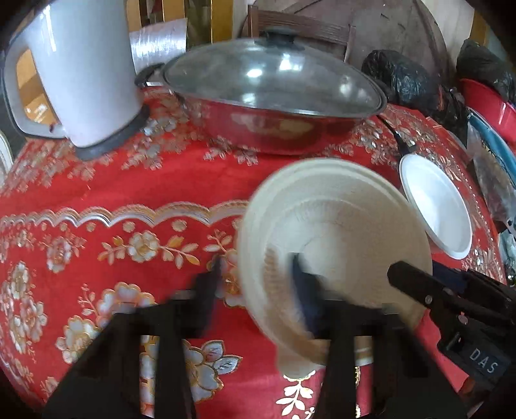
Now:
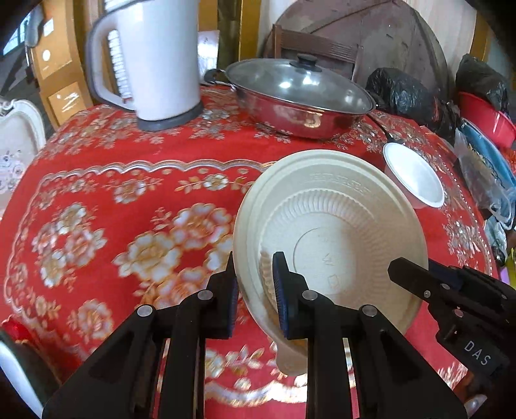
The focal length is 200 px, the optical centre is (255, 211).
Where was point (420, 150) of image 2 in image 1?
[433, 153]
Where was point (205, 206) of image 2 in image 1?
[129, 289]
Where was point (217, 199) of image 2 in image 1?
[143, 277]
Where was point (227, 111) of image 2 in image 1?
[175, 118]
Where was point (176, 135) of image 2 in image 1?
[108, 165]
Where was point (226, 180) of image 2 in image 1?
[155, 245]
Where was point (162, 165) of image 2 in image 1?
[88, 216]
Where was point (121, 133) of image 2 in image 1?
[60, 164]
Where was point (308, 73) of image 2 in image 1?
[286, 55]
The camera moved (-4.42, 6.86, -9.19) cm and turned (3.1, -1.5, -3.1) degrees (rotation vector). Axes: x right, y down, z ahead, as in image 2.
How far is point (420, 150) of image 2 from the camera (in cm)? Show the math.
Same point in image 1: (433, 153)
Lens distortion: too large to triangulate
Estimated depth: about 35.4 cm
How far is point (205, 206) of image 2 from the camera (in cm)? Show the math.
Same point in image 1: (129, 289)
Lens distortion: too large to triangulate
Estimated depth: about 21.9 cm
